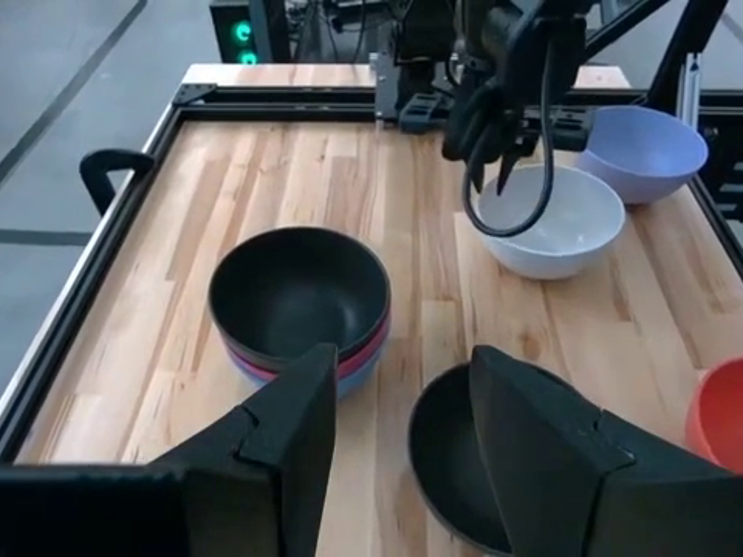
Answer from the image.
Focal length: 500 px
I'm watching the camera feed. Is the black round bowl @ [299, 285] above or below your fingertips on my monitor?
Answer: above
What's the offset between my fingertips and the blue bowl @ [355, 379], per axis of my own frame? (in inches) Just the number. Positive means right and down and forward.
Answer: -0.8, 6.5, 10.7
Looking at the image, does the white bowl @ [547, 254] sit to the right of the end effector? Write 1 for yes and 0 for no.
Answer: 1
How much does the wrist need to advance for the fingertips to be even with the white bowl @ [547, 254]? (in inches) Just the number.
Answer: 14.7
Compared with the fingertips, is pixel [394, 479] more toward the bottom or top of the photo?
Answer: bottom
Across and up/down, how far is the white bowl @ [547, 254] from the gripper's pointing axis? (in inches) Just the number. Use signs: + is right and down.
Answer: 6.5, 3.3
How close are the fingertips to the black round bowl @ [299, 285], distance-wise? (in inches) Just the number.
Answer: 15.4
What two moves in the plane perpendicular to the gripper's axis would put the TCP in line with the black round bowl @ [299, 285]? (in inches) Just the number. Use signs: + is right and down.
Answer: -3.1, 4.5
